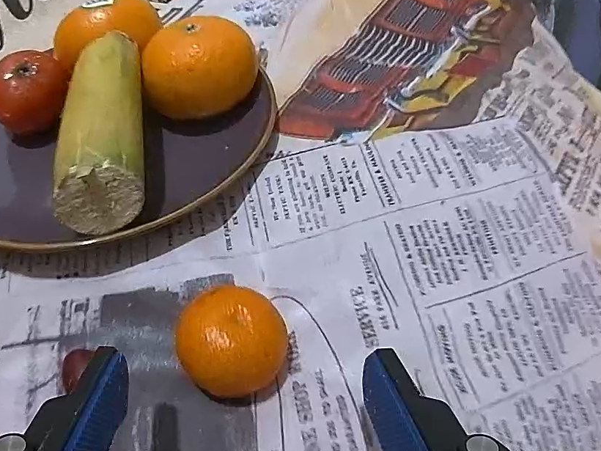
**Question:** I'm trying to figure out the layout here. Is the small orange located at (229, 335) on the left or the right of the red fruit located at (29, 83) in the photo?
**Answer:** right

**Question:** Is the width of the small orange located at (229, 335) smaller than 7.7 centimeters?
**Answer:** yes

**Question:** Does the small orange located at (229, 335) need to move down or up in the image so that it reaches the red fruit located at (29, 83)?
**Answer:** up

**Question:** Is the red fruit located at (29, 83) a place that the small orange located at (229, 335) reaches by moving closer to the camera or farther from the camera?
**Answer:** farther

